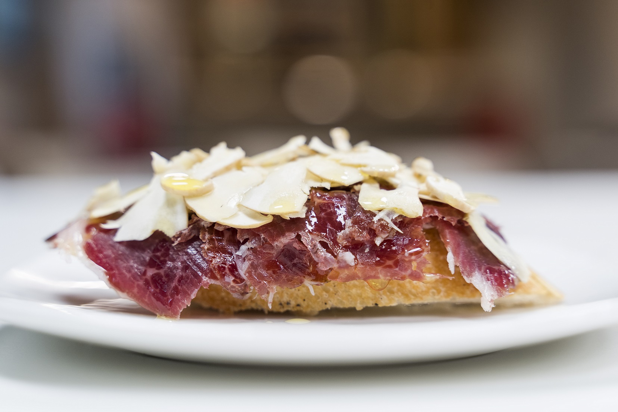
Q: Camera-to-toasted bread slice at <382, 297> range?
A: ~0.173 m
Q: Ignore everything else; how wide is the toasted almond flake at <225, 194>?
A: ~0.012 m
Q: What is the depth value of the open-faced sandwich?
A: ~0.168 m
Q: Estimate the distance from the camera to the red cured ham at <290, 254>.
A: ~0.169 m
